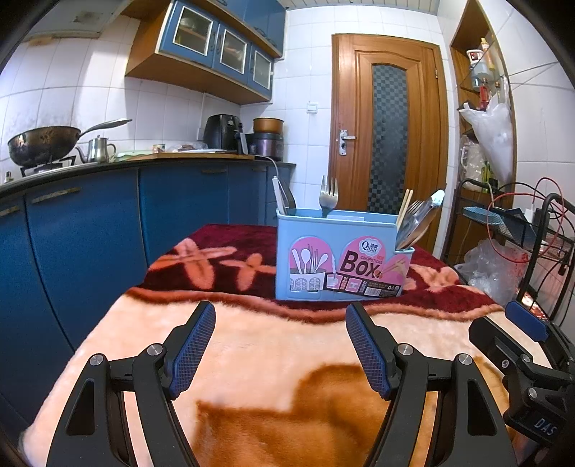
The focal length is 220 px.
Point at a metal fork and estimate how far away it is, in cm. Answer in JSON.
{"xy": [328, 198], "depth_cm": 29.3}
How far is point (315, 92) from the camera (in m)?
1.347
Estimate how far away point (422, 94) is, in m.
1.031
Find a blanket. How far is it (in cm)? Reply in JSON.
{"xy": [280, 391], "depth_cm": 14.5}
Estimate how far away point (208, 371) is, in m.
0.156
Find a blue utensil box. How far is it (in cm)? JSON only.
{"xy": [344, 257], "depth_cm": 25.3}
